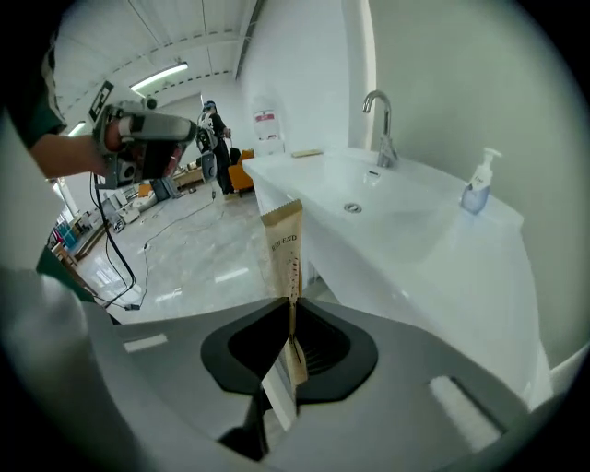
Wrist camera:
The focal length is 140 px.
Prompt: I'd like the distance from the camera to the spot at (x=206, y=277). [mm]
Response: ~1050 mm

Prompt: Using depth, how far is the spot at (x=415, y=147) from the spot at (x=197, y=187)? [mm]
Response: ~4427 mm

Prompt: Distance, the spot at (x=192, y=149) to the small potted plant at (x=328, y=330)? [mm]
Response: I can't find the small potted plant in this picture.

